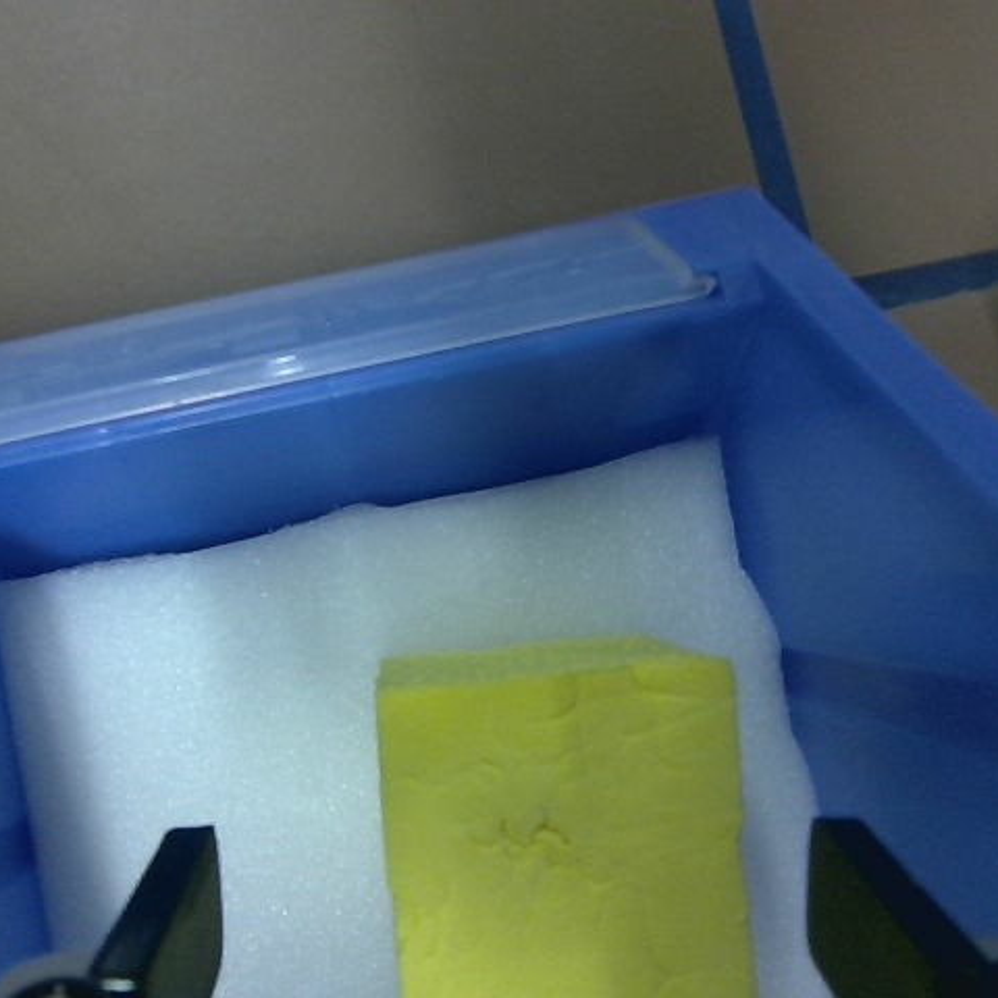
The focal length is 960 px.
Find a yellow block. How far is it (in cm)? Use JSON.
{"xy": [562, 774], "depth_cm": 16.0}
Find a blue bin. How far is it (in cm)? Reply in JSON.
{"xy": [917, 549], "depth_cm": 15.3}
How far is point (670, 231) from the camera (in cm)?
20.3
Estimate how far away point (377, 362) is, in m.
0.187
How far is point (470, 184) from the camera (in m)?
0.259
